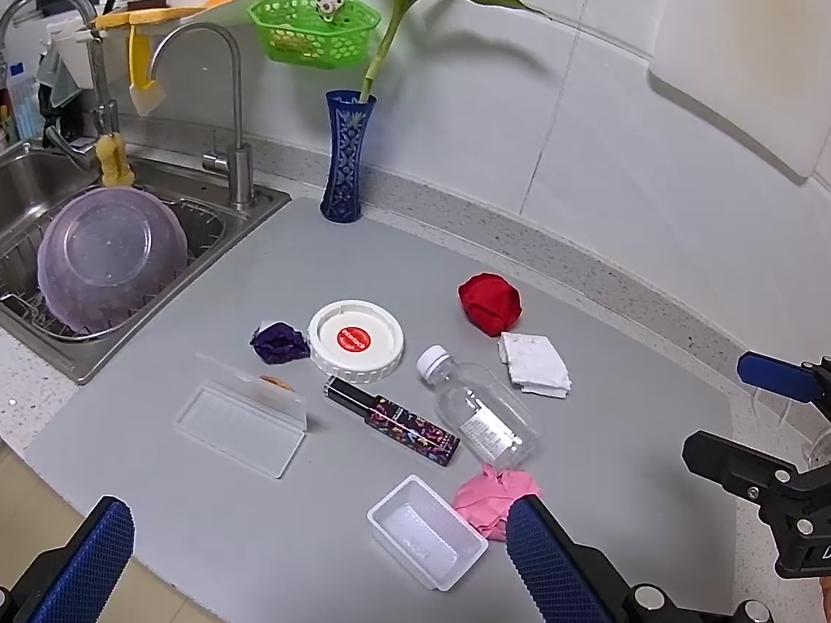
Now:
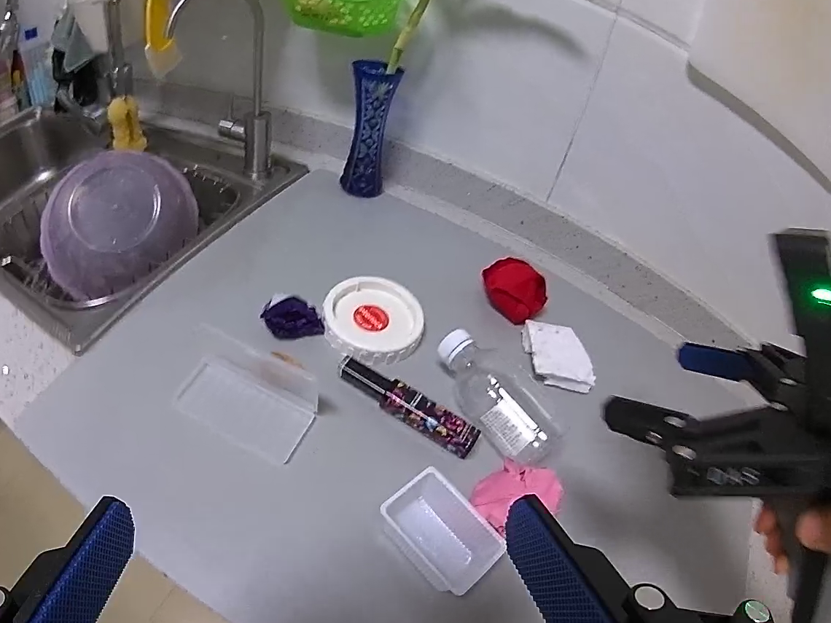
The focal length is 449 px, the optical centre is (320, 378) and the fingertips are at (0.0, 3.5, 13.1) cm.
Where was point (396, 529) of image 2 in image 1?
[384, 533]
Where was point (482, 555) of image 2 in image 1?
[466, 554]
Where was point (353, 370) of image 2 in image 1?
[338, 389]
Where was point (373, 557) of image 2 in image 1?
[364, 560]
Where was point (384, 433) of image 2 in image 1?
[370, 445]
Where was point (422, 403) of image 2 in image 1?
[403, 416]
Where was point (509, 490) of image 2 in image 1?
[489, 492]
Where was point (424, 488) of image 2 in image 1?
[409, 495]
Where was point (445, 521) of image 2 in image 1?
[430, 524]
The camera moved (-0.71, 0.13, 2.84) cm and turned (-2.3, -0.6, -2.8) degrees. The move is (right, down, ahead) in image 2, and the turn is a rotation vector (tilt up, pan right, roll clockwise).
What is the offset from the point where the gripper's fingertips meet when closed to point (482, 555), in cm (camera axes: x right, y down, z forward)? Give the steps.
In image 1: (466, 554)
Lens distortion: too large to triangulate
Estimated depth ≈ 28.7 cm
Right of the camera ≈ 11.5 cm
Down from the camera ≈ 12.6 cm
Offset = (right, down, depth) - fingertips = (11.5, 12.6, 28.7) - (0.0, 3.5, 13.1) = (11.5, 9.1, 15.6) cm
Between the fingers? no
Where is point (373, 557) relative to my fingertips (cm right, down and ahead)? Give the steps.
In image 1: (364, 560)
Lens distortion: too large to triangulate
Estimated depth ≈ 29.5 cm
Right of the camera ≈ 3.7 cm
Down from the camera ≈ 12.5 cm
Offset = (right, down, depth) - fingertips = (3.7, 12.5, 29.5) - (0.0, 3.5, 13.1) = (3.7, 9.0, 16.4) cm
Between the fingers? no
